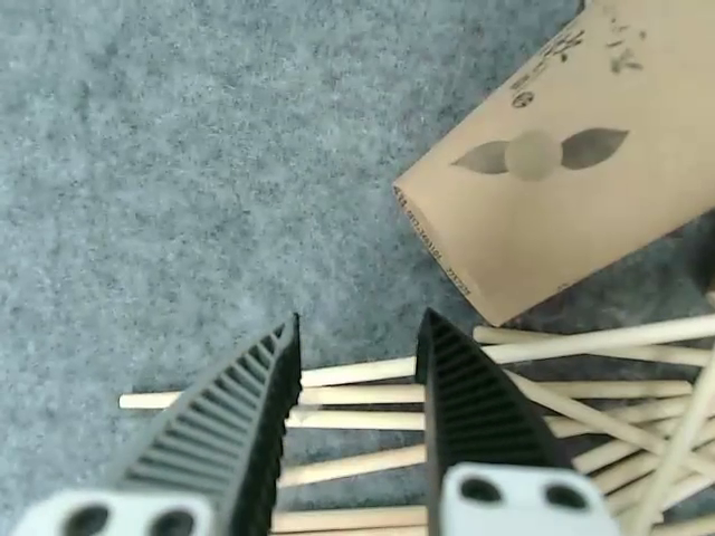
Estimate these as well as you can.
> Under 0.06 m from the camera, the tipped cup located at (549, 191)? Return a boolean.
false
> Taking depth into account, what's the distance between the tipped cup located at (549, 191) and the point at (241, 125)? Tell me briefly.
Best guess: 0.091 m.
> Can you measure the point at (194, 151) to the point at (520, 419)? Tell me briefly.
Around 0.118 m, point to point.
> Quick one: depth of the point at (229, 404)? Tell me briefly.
Close to 0.098 m.
